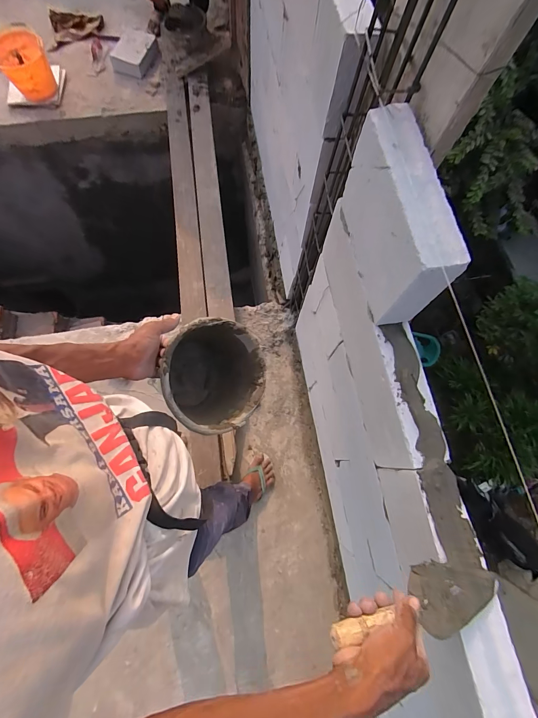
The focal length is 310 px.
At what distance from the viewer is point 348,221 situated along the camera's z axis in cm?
69.2

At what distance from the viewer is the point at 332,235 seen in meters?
0.823

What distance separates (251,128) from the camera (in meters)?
1.988

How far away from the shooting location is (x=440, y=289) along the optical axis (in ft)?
1.631

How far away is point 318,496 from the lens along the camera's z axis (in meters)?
1.319

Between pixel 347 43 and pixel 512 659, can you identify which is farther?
pixel 347 43

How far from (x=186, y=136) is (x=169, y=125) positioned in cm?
18.0

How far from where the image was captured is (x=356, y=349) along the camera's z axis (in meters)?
0.789

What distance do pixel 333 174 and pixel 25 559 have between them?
943mm

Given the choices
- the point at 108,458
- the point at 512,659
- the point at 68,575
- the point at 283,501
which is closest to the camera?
the point at 68,575

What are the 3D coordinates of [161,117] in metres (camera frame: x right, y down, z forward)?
(-0.699, -1.573, 2.052)

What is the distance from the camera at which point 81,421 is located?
363mm

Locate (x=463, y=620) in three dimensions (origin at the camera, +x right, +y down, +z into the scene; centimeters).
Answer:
(28.2, 38.0, 45.7)

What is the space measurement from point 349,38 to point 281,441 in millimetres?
1243

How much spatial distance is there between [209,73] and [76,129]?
933mm

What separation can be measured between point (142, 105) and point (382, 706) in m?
2.857

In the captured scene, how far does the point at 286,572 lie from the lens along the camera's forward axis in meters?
1.213

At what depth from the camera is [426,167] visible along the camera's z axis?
494 mm

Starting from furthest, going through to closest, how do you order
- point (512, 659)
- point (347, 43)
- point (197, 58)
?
1. point (197, 58)
2. point (347, 43)
3. point (512, 659)

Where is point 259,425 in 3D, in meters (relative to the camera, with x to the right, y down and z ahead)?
(-0.044, 0.296, 1.394)

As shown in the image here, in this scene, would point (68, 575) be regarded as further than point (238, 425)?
No

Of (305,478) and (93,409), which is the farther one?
(305,478)

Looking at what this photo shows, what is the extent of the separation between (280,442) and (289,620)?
25.58 inches
